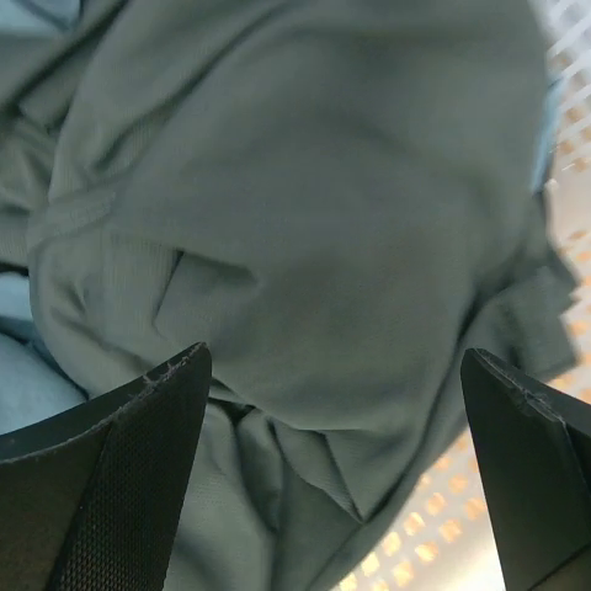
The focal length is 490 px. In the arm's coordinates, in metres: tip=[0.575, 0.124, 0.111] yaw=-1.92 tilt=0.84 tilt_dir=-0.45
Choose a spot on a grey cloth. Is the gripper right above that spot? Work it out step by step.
Grey cloth: at (285, 185)
Going straight down, the gripper lands at: (337, 353)
Gap right in the picture ≈ -0.017 m
Gap up in the picture ≈ 0.052 m
Picture right, in the arm's axes = (cos(yaw), sin(yaw)) = (cos(-1.92), sin(-1.92)) = (-0.342, -0.940)
Picture up, in the arm's axes = (-sin(yaw), cos(yaw)) = (0.940, -0.342)
Move = gap right × picture right + gap up × picture up = -0.017 × (-0.342, -0.940) + 0.052 × (0.940, -0.342) = (0.055, -0.002) m
Goal = tip + move = (0.575, 0.124) + (0.055, -0.002) = (0.630, 0.122) m
Distance to move = √(0.055² + (-0.002)²) = 0.055 m
Lined up (within 0.02 m)? 0.055 ≥ 0.02, so no
